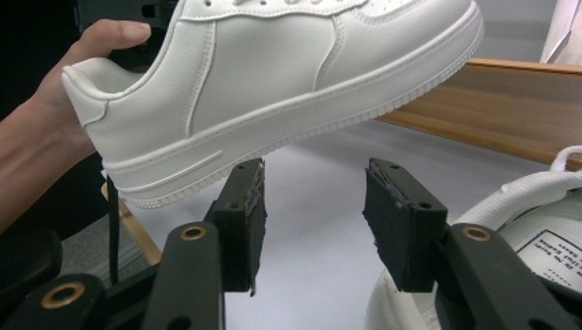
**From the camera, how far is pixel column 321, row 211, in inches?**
Around 11.2 in.

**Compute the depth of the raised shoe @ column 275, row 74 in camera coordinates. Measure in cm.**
Around 17.9 cm.

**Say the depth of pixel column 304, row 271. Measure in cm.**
Around 23.7 cm.

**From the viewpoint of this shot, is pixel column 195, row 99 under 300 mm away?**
Yes.

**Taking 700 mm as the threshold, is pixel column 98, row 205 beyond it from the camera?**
Yes.

